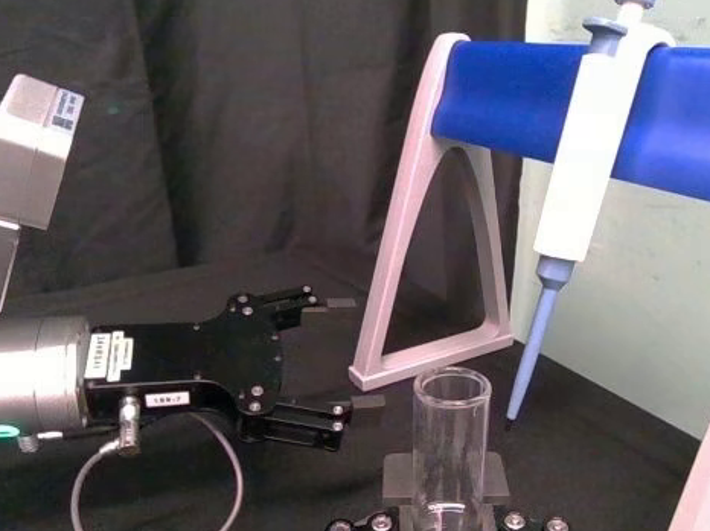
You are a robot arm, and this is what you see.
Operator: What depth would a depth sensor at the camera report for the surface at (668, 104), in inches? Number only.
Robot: 11.3
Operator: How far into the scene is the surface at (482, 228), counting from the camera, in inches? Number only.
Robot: 20.2
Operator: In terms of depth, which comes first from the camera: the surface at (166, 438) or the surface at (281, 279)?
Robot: surface at (166, 438)
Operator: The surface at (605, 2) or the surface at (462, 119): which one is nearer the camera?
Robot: surface at (462, 119)
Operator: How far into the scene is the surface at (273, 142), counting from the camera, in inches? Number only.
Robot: 29.7
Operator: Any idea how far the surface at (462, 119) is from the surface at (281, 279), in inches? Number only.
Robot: 14.1
